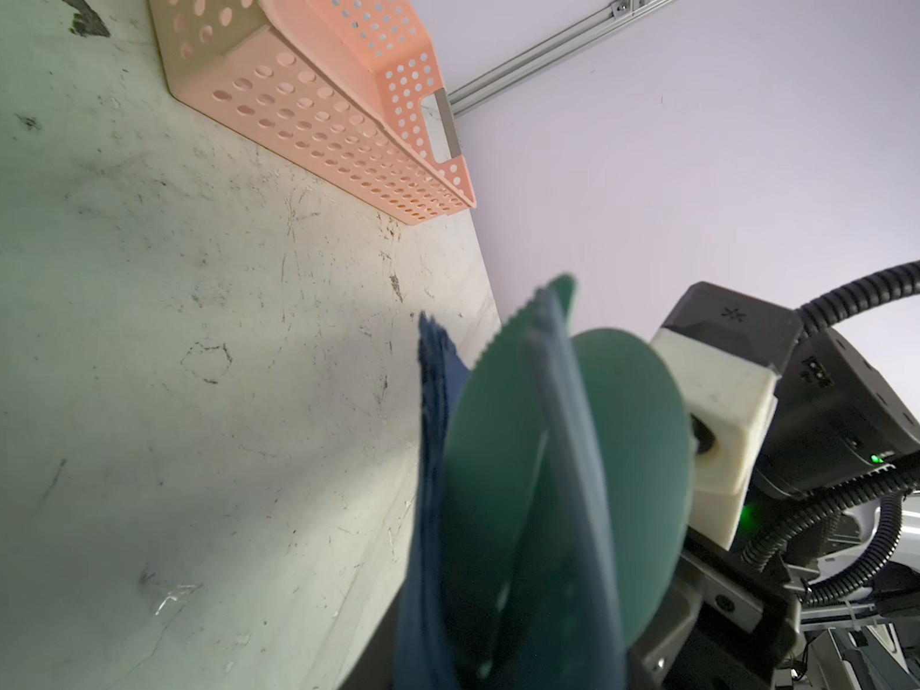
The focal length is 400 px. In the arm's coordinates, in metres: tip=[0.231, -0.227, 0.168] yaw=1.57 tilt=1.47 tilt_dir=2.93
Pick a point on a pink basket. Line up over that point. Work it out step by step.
Pink basket: at (316, 76)
Where the gripper would land: (92, 661)
Gap right in the image ≈ -0.101 m (as if seen from straight overhead; perspective puts the point's pixel right of the landing spot)
Gap up in the image ≈ 0.228 m
Image right, in the arm's axes = (cos(yaw), sin(yaw)) = (cos(1.57), sin(1.57)) = (0.001, 1.000)
Image up, in the arm's axes = (-sin(yaw), cos(yaw)) = (-1.000, 0.001)
Move = gap right * image right + gap up * image up = -0.101 * (0.001, 1.000) + 0.228 * (-1.000, 0.001) = (-0.228, -0.101) m
New position = tip + move = (0.231, -0.227) + (-0.228, -0.101) = (0.003, -0.328) m
Distance to move = sqrt((-0.228)^2 + (-0.101)^2) = 0.249 m
Lined up before moving (within 0.02 m)? 0.249 >= 0.02, so no
